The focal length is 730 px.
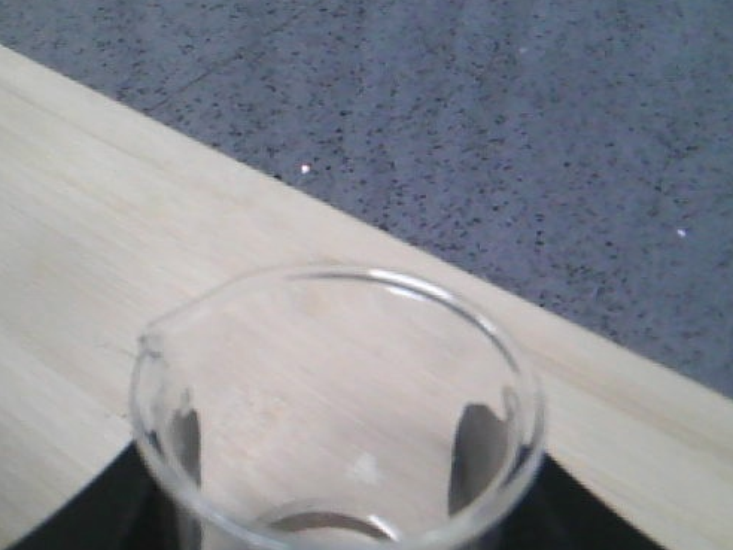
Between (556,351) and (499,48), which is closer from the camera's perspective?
(556,351)

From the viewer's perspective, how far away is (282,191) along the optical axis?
0.672 feet

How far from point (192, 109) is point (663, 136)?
0.551 ft

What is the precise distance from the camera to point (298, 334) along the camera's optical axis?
0.12m

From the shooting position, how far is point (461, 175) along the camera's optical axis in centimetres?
24.3

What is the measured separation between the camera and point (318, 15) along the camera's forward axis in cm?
31.2

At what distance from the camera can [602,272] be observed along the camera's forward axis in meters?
0.21

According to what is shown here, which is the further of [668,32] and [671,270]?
[668,32]

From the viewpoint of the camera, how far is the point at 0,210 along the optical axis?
0.20 metres

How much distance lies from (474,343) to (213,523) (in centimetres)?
4.9

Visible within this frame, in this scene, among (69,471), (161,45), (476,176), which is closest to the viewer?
(69,471)

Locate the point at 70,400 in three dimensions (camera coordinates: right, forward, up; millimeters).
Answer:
(-64, 156, -27)

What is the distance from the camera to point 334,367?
12.8 cm

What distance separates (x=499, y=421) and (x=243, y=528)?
0.04 metres

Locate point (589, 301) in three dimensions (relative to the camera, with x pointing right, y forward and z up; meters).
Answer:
(0.062, 0.207, -0.007)

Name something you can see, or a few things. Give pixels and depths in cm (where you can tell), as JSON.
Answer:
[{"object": "grey stone counter", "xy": [525, 114], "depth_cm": 27.0}, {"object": "beaker", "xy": [338, 412]}]

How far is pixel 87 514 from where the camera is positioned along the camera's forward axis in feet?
0.27

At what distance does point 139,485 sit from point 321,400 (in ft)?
0.16
